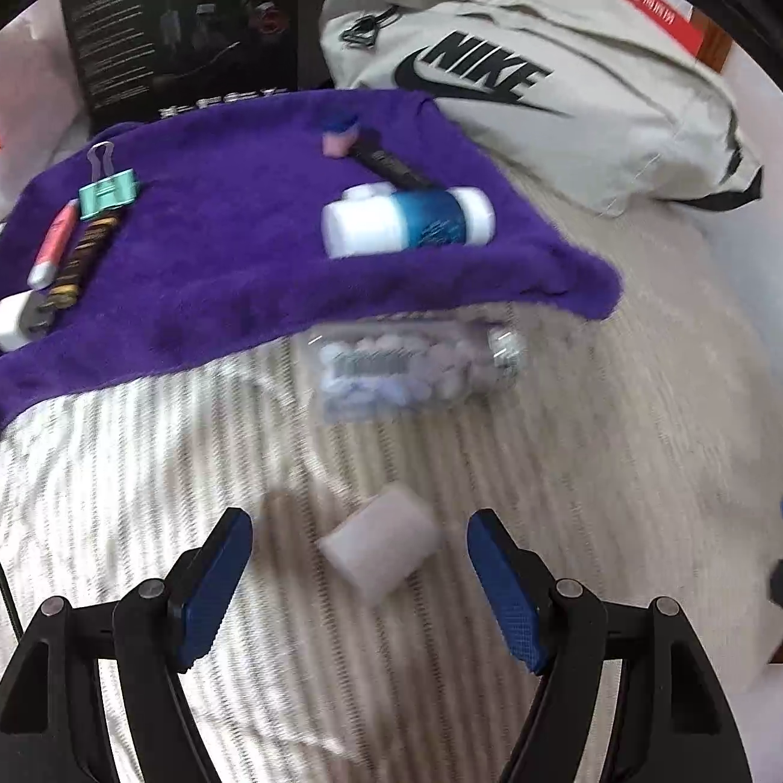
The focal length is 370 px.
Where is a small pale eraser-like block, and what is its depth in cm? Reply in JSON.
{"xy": [378, 553], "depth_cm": 10.8}
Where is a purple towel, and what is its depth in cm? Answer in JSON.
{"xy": [221, 253], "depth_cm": 17.2}
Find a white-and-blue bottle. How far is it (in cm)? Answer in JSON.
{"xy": [408, 222], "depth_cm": 14.4}
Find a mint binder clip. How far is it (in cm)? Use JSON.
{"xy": [109, 191], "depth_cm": 17.3}
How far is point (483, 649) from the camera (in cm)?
11.9
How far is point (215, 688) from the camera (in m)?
0.107
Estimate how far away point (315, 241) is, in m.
0.178
